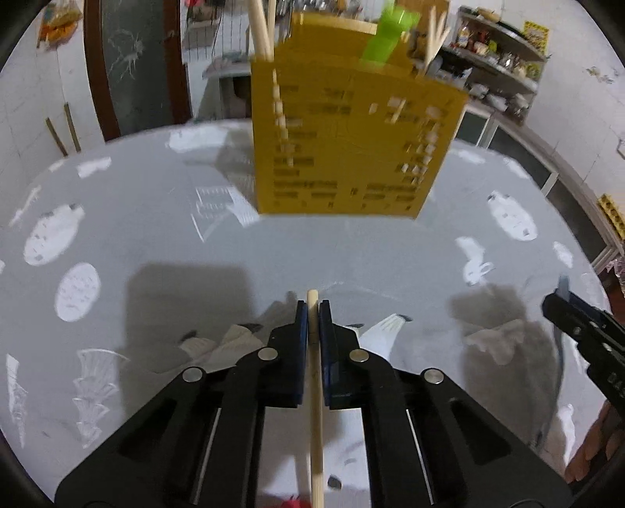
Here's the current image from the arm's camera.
If you measured straight from point <192, 113> to point <443, 167> with a ruler, what would you get?
Options: 2820 millimeters | 721 millimeters | 1426 millimeters | 364 millimeters
Answer: 1426 millimeters
If you measured straight from point <370, 182> to point <273, 56> with a ruler, what would you get?
Options: 118 millimeters | 57 millimeters | 246 millimeters
Answer: 118 millimeters
If you measured straight from point <335, 261> to point <441, 117> with a ruler, what would you get?
Options: 284 millimeters | 1249 millimeters | 135 millimeters | 595 millimeters
Answer: 135 millimeters
is the camera less than 270 millimeters away from point <441, 117>
Options: No | Yes
Answer: Yes
How far away from the viewer does point <252, 67> sit?
Options: 106 millimeters | 52 millimeters | 26 millimeters
Answer: 106 millimeters
i need the depth for point <370, 182>
Options: 290 millimeters | 182 millimeters
Answer: 182 millimeters
